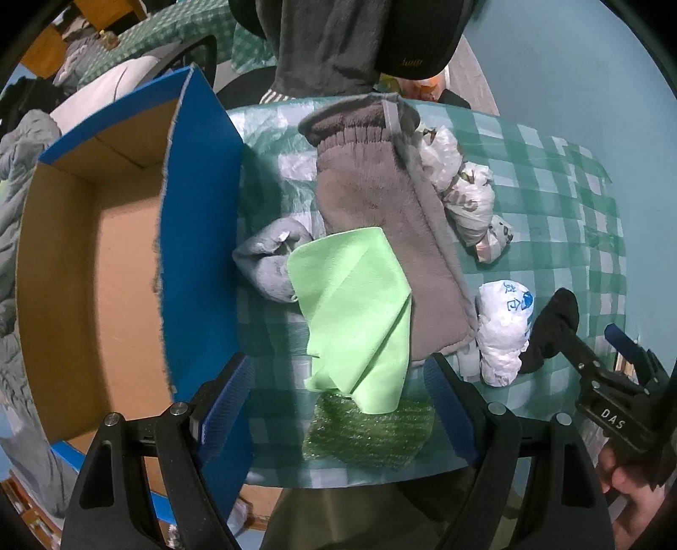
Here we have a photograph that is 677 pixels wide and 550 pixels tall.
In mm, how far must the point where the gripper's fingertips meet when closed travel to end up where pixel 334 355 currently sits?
52

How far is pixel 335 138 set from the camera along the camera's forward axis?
0.515 ft

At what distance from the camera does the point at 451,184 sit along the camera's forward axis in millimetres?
179

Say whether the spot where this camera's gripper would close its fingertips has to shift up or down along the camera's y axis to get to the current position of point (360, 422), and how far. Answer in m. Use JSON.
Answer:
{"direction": "down", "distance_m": 0.077}

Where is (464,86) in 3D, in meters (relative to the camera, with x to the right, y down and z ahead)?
(0.448, -0.704, 0.633)

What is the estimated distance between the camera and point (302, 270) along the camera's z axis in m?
0.160

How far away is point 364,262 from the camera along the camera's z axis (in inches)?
6.27

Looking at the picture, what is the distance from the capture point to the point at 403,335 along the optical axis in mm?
172

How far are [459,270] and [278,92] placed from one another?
50.7cm

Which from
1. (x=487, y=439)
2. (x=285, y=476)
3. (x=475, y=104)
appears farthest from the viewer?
(x=475, y=104)

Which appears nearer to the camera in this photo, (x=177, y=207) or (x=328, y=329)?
(x=177, y=207)

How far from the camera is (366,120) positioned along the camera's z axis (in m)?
0.147

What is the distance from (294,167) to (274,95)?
0.374 metres

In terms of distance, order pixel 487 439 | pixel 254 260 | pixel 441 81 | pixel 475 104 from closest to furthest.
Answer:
pixel 487 439, pixel 254 260, pixel 441 81, pixel 475 104

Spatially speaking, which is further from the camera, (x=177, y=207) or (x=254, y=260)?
(x=254, y=260)

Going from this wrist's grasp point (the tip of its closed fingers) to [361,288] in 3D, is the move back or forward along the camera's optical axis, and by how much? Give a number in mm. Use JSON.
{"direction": "forward", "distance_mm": 35}

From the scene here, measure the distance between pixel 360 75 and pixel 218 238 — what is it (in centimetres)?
44.1

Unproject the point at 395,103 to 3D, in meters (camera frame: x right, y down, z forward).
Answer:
(0.037, -0.117, 0.135)

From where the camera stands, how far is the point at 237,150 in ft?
0.631

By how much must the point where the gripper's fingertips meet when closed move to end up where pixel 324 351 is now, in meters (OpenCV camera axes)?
(-0.009, 0.013, 0.055)

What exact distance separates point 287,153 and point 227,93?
0.439m

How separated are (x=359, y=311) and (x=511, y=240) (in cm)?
17.4

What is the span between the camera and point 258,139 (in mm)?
208

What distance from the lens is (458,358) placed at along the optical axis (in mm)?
203

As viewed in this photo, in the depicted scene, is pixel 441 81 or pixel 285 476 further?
pixel 441 81

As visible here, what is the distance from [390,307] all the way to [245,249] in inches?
4.09

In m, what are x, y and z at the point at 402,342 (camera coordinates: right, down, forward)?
(0.045, 0.040, 0.174)
